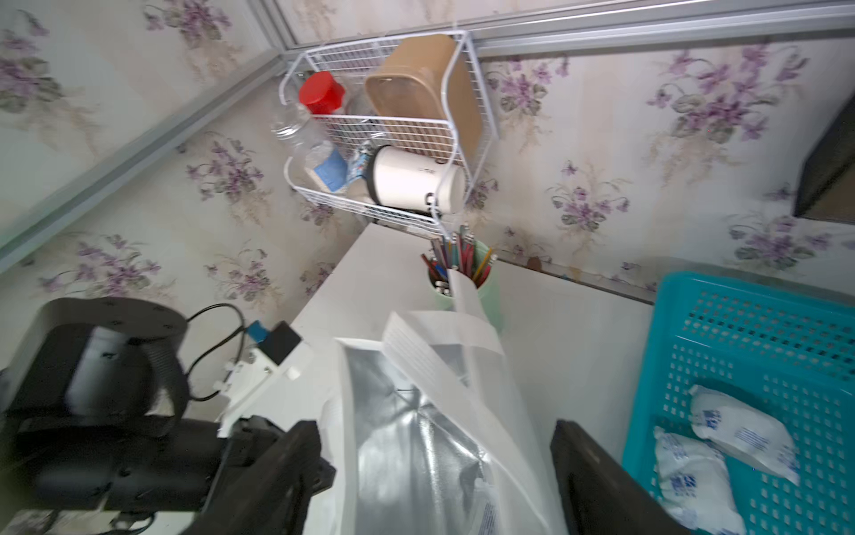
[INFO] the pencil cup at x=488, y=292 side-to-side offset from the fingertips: 8.1 centimeters right.
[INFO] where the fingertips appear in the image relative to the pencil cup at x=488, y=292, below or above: Below.
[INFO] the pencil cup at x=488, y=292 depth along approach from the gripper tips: 31.1 centimeters.
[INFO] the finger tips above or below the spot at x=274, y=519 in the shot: Above.
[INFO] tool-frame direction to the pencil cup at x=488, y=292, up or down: Down.
